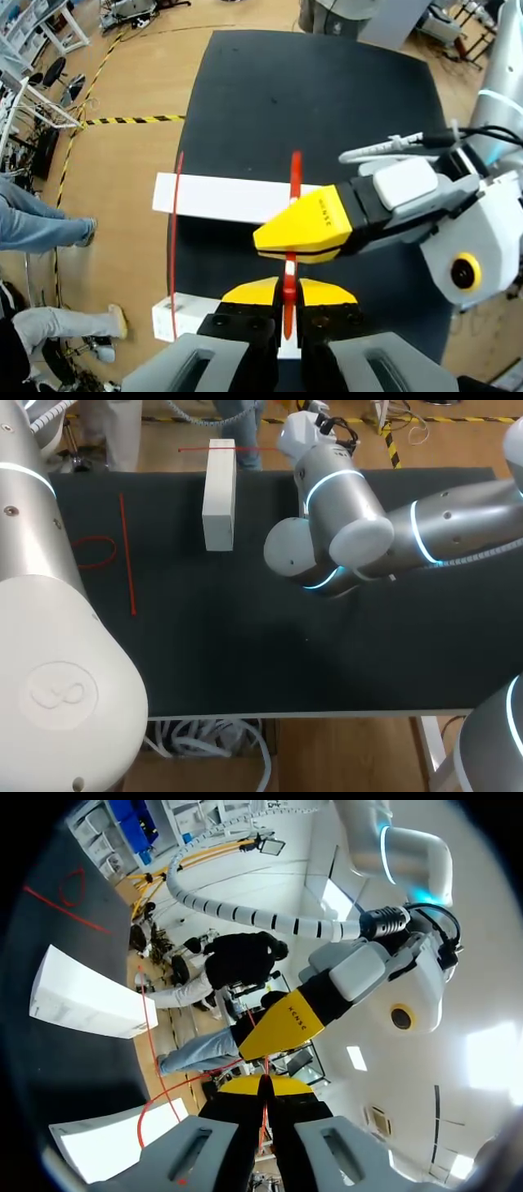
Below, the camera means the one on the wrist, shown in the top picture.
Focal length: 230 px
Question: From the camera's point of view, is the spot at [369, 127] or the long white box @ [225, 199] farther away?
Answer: Probably the spot at [369, 127].

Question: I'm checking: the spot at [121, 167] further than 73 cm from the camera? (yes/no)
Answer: Yes

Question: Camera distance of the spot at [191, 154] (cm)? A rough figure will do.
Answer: 46 cm or so.

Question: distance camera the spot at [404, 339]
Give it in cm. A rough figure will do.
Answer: The spot at [404, 339] sits about 38 cm away.

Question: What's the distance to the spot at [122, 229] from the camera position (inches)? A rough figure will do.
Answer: That's 48 in.

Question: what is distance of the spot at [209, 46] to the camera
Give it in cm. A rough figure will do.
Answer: 51 cm.

